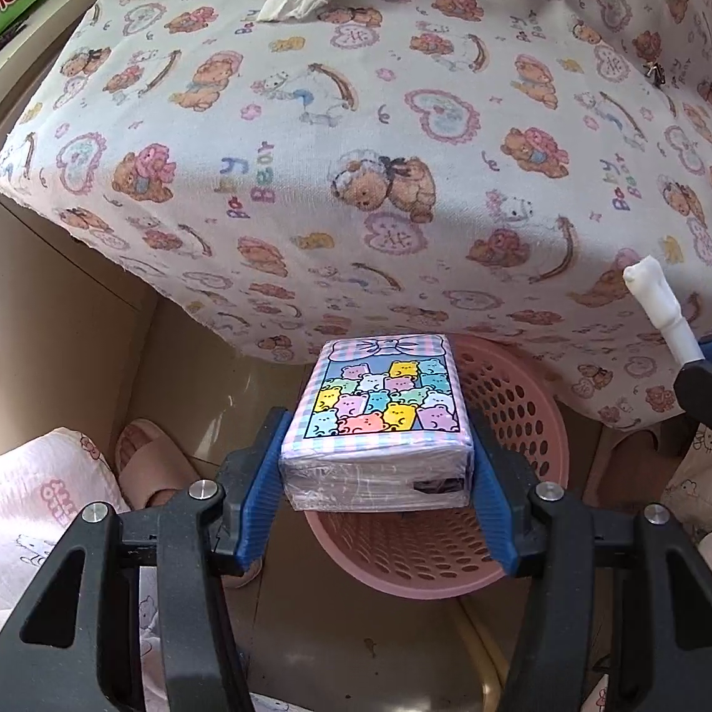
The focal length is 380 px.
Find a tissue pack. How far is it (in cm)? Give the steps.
Position in the image: (380, 437)
Opposite edges: (289, 426), (468, 420)
Apparent size = sqrt((468 - 289)^2 + (426 - 420)^2) = 179 px
Physical size ≈ 5.0 cm
Distance = focal length * physical size / apparent size = 380 * 5.0 / 179 = 10.6 cm
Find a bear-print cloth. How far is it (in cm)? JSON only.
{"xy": [460, 150], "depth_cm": 14.1}
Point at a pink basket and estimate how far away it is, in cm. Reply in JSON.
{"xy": [414, 555], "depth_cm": 34.4}
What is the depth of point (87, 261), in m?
0.330
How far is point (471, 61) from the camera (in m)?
0.164
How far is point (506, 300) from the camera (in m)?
0.192
